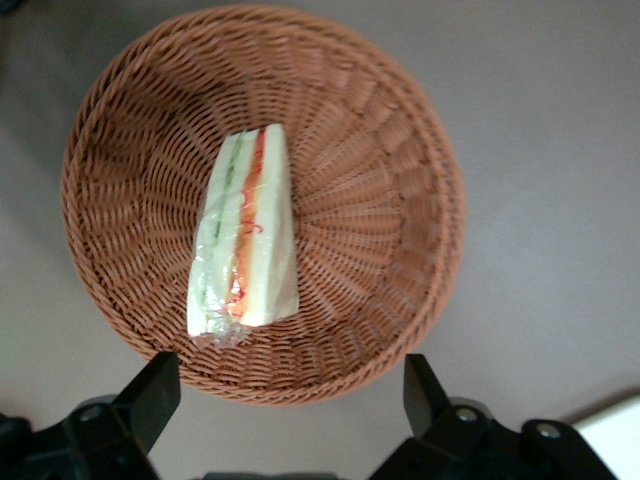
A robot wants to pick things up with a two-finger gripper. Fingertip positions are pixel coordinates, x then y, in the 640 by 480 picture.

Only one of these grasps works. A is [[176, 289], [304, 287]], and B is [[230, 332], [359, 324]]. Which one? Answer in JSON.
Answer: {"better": "A", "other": "finger_hits_object"}

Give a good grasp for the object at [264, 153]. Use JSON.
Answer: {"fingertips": [[171, 275], [300, 258]]}

